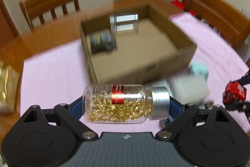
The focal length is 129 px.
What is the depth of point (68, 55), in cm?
37.4
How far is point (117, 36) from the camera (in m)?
0.40
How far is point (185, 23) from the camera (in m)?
0.46
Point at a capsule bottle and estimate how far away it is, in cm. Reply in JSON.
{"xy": [121, 103], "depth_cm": 11.8}
